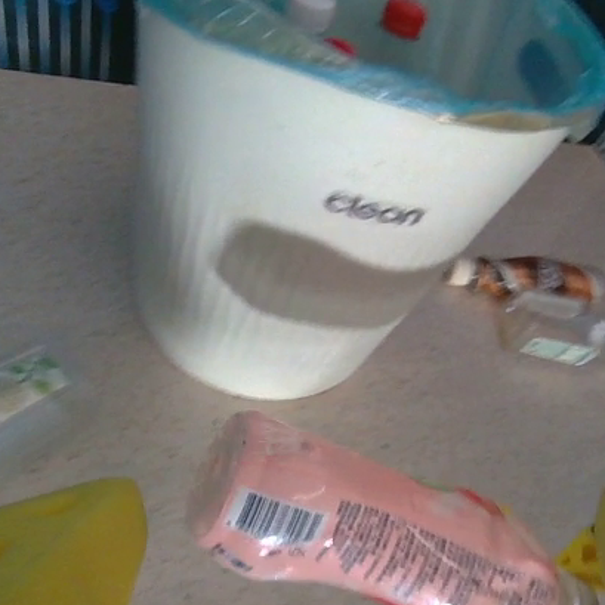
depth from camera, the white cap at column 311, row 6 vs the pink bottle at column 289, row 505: farther
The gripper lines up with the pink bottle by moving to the left.
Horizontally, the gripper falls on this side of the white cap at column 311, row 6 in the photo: right
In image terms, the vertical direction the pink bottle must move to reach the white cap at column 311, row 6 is up.
